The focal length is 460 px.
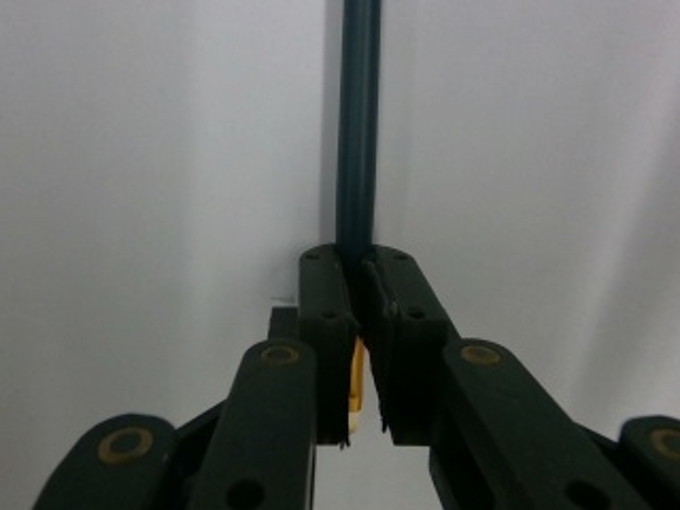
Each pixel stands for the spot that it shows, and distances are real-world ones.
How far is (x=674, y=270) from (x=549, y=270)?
32mm

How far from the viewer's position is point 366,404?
11.0 cm

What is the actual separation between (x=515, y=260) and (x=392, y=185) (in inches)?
1.41

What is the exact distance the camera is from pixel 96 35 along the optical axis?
0.287ft

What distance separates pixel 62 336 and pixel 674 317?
15.4cm

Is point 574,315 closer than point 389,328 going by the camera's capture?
No

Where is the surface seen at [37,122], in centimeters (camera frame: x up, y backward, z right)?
(2.8, -9.1, -6.3)

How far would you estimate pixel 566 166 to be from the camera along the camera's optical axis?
0.107m

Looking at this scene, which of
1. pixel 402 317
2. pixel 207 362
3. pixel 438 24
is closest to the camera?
pixel 402 317

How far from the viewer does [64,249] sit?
10.1 cm

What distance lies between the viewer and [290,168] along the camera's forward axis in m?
0.100

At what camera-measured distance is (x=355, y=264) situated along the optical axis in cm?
9.1

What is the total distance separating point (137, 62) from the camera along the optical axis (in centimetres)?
9.0

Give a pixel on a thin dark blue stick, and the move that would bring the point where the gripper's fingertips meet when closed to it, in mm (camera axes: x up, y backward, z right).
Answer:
[355,128], offset (31, 21, 1)

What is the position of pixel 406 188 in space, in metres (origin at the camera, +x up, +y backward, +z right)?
(0.015, -0.105, 0.015)

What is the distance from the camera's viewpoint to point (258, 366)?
0.064m

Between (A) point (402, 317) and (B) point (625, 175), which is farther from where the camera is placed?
(B) point (625, 175)

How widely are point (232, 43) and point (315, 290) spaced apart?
0.053 metres
